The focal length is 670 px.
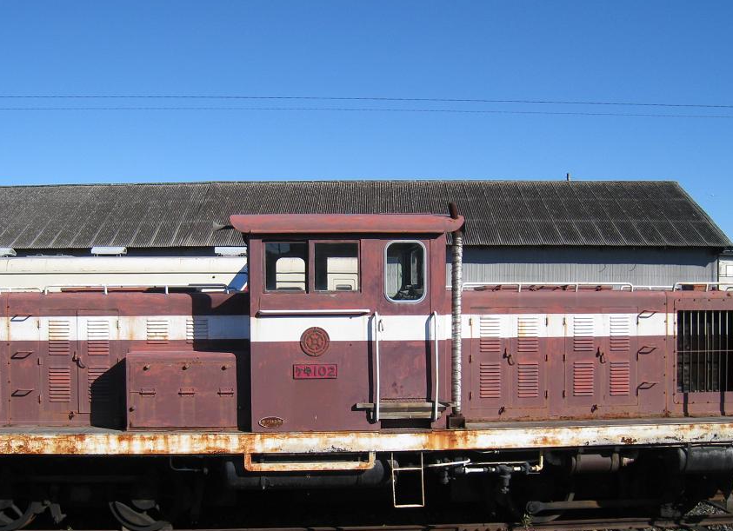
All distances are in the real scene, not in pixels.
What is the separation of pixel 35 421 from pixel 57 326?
42.8 inches

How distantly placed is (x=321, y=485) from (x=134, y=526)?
7.21 feet

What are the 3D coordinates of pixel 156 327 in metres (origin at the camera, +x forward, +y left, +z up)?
(7.33, 2.35, -0.69)

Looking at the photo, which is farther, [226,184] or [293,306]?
[226,184]

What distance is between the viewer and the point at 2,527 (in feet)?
23.1

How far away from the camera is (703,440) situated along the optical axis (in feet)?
23.4

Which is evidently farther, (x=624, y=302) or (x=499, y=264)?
(x=499, y=264)

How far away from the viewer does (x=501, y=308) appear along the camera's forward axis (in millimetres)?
7498

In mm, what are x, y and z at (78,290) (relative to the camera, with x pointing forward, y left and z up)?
(8314, 3653, -322)

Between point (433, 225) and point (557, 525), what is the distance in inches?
147

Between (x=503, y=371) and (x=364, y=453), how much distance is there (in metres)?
1.87

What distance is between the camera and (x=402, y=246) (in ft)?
22.4

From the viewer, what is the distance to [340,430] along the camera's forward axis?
6.68 metres

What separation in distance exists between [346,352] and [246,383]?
1.14 metres

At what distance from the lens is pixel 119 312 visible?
7.33 metres

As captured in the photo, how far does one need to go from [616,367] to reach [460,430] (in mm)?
2198

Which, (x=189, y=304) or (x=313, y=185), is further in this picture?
(x=313, y=185)

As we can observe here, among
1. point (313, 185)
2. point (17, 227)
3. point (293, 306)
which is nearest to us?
point (293, 306)

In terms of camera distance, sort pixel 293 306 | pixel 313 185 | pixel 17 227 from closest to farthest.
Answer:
pixel 293 306 → pixel 17 227 → pixel 313 185

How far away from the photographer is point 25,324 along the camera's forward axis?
727cm

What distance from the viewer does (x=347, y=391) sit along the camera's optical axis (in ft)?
22.2

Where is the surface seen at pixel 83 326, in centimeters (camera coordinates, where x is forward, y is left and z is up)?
(730, 317, -68)

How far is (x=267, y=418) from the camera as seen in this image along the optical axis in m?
6.70
